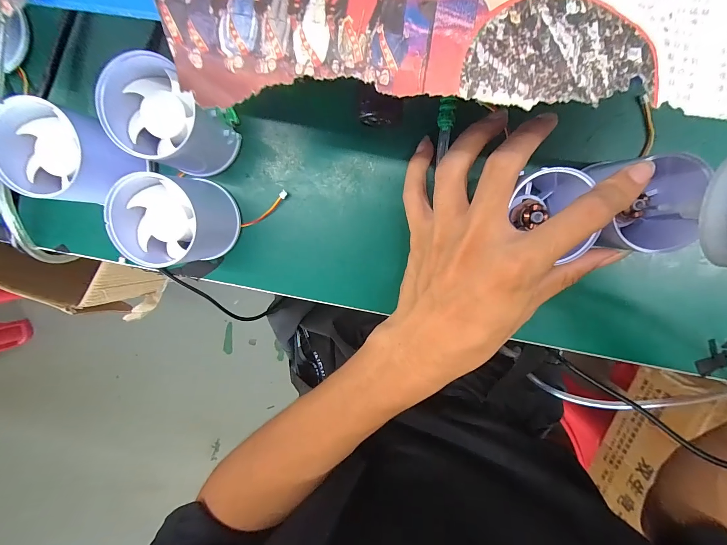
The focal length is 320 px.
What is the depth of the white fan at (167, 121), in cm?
18.7
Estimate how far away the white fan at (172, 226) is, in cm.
19.9
